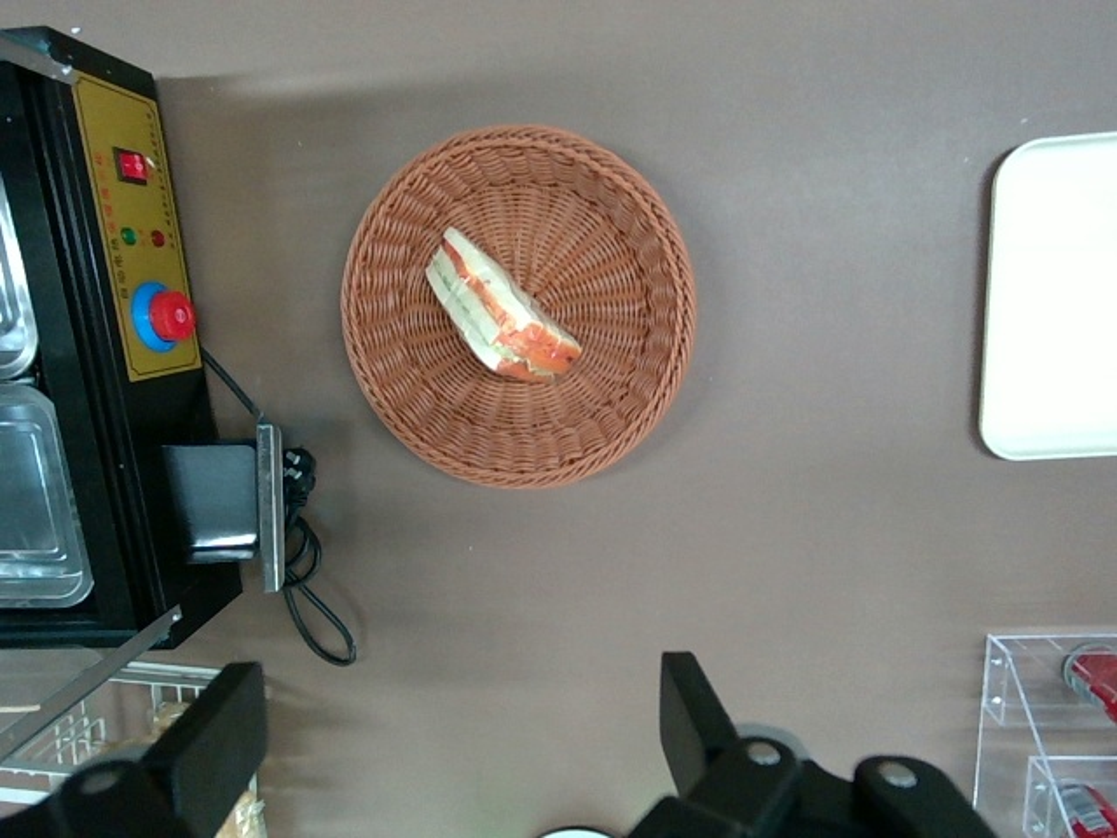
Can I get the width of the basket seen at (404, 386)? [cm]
29.4 cm.
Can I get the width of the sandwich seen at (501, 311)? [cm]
5.6 cm.
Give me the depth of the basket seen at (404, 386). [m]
0.604 m.
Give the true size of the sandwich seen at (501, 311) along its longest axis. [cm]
14.8 cm.
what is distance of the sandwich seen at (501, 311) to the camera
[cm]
50.8 cm.
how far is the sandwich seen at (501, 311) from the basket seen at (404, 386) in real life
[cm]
14.5 cm.
